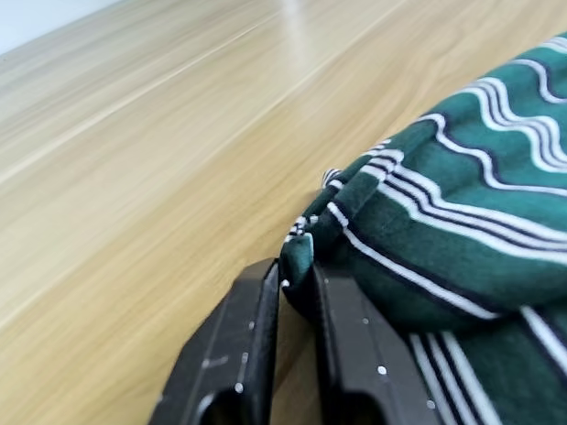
- How far is the T-shirt seen at [470, 233] from where the picture was taken?
(A) 74 millimeters
(B) 158 millimeters
- (A) 74 millimeters
- How far is the spot at pixel [238, 219] from where the picture was taken?
(A) 218 millimeters
(B) 129 millimeters
- (B) 129 millimeters
- How far is the spot at pixel [35, 110] from where the picture was taken?
(A) 255 millimeters
(B) 168 millimeters
(C) 387 millimeters
- (A) 255 millimeters
- How far is the spot at pixel [60, 151] from where the picture was taken?
(A) 93 millimeters
(B) 44 millimeters
(C) 198 millimeters
(D) 20 millimeters
- (C) 198 millimeters
- How far is the spot at pixel [52, 306] from where the picture was taken?
(A) 115 millimeters
(B) 54 millimeters
(C) 243 millimeters
(D) 516 millimeters
- (A) 115 millimeters
- How far is the spot at pixel [38, 305] from where the picture was taken?
(A) 116 millimeters
(B) 81 millimeters
- (A) 116 millimeters
- The spot at pixel [111, 159] — depth?
(A) 128 millimeters
(B) 252 millimeters
(C) 354 millimeters
(D) 180 millimeters
- (D) 180 millimeters
